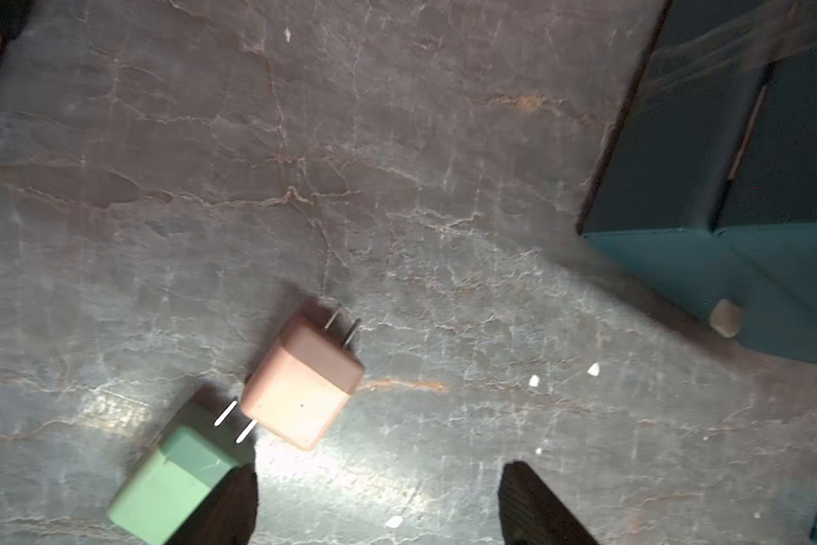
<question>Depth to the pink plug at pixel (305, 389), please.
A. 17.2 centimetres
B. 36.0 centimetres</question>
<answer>A. 17.2 centimetres</answer>
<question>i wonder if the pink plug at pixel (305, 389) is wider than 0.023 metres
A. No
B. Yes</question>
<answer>B. Yes</answer>
